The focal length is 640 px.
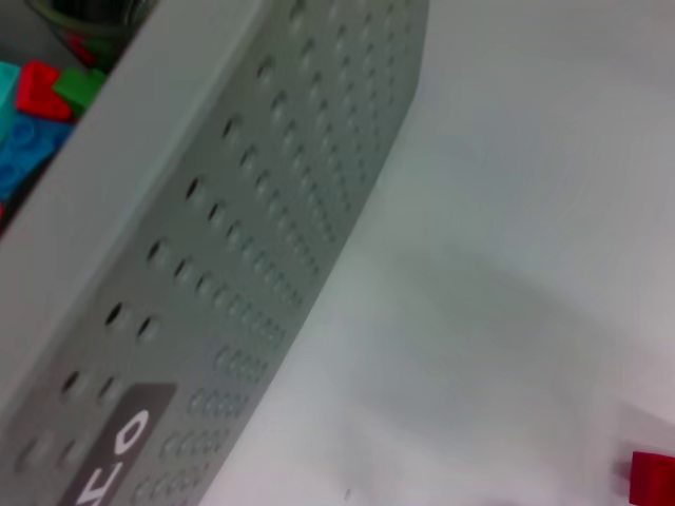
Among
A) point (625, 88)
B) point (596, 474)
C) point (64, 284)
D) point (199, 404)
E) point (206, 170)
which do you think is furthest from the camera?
point (625, 88)

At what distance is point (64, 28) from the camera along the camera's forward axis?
19.5 cm

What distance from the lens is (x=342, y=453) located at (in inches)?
8.06

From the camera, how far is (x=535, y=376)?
205 millimetres

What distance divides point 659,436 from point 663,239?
0.063 meters

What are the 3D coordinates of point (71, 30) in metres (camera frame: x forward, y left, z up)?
(0.194, 0.078, 0.068)

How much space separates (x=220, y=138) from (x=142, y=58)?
24 mm

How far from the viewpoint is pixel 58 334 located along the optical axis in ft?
0.198

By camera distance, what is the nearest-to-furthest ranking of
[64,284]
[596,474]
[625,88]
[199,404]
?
1. [64,284]
2. [199,404]
3. [596,474]
4. [625,88]

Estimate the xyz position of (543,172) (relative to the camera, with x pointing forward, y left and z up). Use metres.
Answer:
(0.220, -0.072, 0.029)

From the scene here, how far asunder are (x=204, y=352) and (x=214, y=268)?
0.023 metres

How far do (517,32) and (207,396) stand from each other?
17.3cm

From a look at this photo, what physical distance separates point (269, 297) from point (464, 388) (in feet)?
0.282

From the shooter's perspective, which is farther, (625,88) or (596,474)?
(625,88)

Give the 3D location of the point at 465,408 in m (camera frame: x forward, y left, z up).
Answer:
(0.205, -0.043, -0.048)

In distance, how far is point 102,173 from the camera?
0.204 feet

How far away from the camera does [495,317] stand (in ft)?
0.689

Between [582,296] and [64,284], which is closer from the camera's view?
[64,284]

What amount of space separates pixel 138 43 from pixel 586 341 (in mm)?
179

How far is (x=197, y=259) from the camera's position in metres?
0.101

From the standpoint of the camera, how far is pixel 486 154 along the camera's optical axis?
22.3cm

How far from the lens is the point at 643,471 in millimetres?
186
